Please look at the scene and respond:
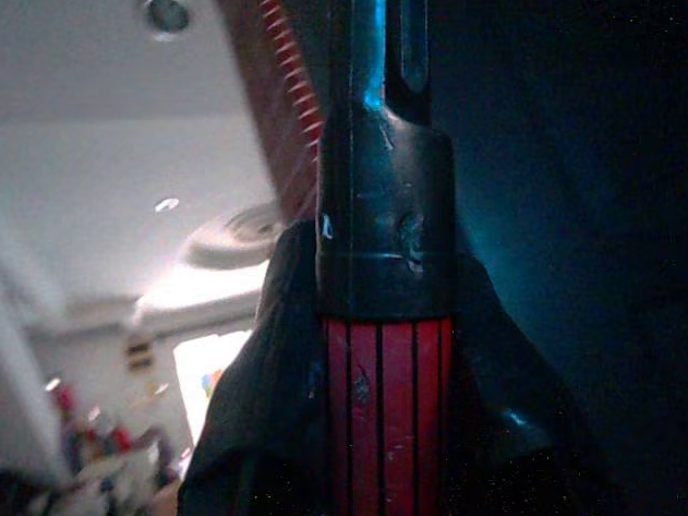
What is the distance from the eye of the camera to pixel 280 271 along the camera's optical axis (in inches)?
2.80

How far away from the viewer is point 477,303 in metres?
0.069

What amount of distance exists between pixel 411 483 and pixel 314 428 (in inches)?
0.75

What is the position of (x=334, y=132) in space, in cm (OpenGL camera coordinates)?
(-0.2, 1.9, -6.6)

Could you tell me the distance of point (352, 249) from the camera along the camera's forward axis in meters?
0.064

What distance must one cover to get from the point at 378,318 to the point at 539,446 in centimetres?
2.6

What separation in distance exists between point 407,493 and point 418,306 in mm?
27

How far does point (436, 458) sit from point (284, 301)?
0.105 feet

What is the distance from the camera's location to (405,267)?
0.207 feet

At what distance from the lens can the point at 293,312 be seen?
64 mm

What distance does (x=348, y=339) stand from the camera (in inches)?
2.50

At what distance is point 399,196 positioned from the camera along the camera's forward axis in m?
0.063

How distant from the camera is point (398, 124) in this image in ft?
0.210

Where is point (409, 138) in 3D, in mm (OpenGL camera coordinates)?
(9, 17, -64)

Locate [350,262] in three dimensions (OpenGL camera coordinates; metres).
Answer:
(0.001, -0.001, -0.064)

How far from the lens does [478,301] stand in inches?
2.72
